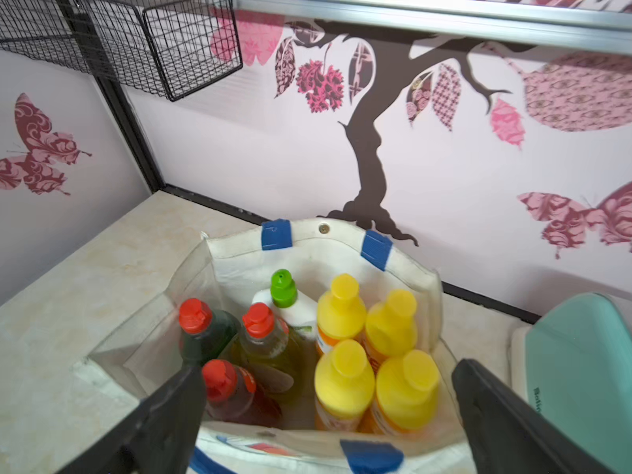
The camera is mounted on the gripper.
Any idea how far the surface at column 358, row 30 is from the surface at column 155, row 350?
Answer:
43.8 cm
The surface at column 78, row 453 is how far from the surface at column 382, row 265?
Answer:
45.8 cm
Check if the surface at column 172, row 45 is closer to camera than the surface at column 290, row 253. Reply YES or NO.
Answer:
NO
